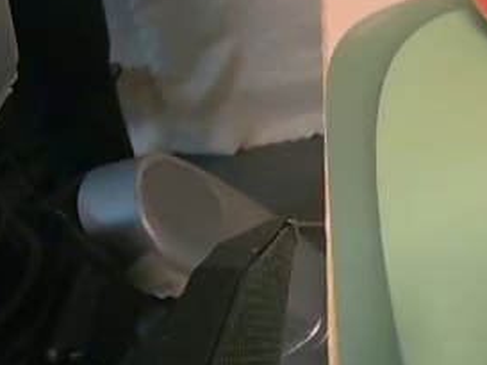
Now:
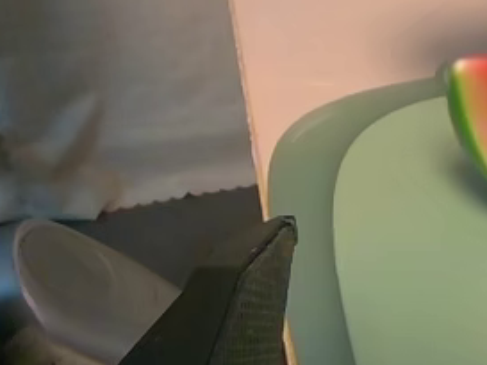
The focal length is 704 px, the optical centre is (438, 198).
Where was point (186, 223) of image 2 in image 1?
[313, 161]
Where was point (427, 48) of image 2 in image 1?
out of view
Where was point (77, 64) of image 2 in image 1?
[217, 10]
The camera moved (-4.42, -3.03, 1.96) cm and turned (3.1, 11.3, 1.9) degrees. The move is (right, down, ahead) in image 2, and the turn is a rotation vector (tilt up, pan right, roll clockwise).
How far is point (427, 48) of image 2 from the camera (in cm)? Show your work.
Same point in image 1: out of view, so can't triangulate
Depth ≈ 35.9 cm
